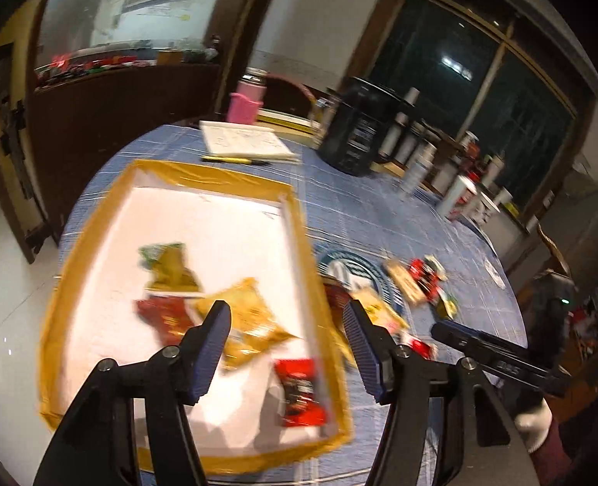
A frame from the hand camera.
| the yellow-rimmed tray at pixel 171,171 depth estimate | 27.8 centimetres |
| the pink bottle at pixel 246,101 distance from viewpoint | 54.5 centimetres |
| lens-to-pen at pixel 236,160 distance | 40.4 centimetres |
| the black kettle at pixel 358,132 → the pen at pixel 236,160 length | 28.9 centimetres |
| farther item, the green-gold packet at pixel 169,267 vs the black kettle at pixel 358,132 | The black kettle |
| which nearer the yellow packet at pixel 248,318 or the dark red packet at pixel 165,318 | The dark red packet |
